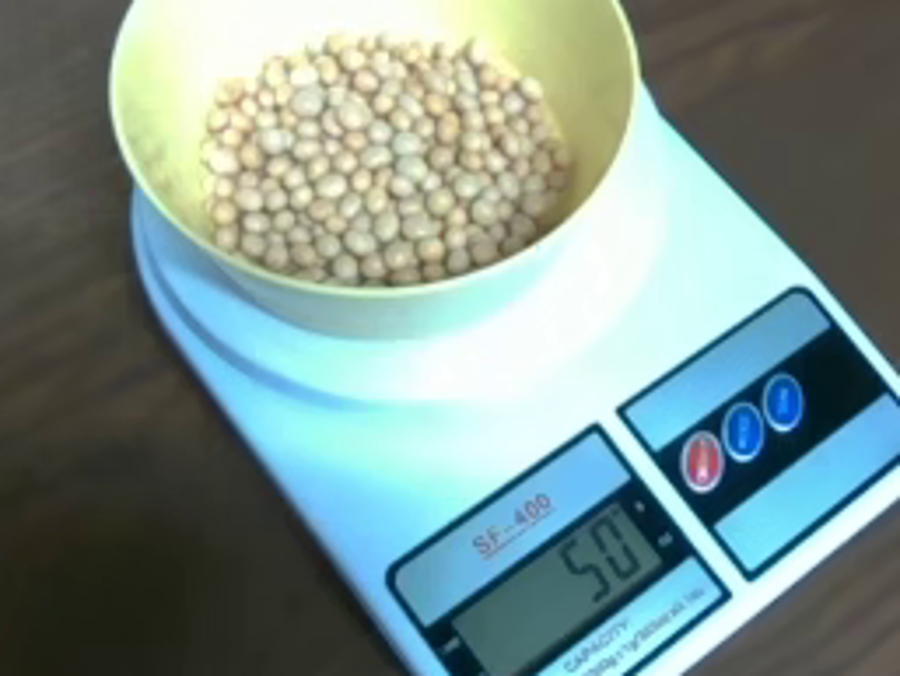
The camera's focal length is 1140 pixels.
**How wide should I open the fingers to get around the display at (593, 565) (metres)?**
0.020 meters

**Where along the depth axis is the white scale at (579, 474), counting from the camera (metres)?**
0.286 meters

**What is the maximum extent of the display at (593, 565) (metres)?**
0.051 meters

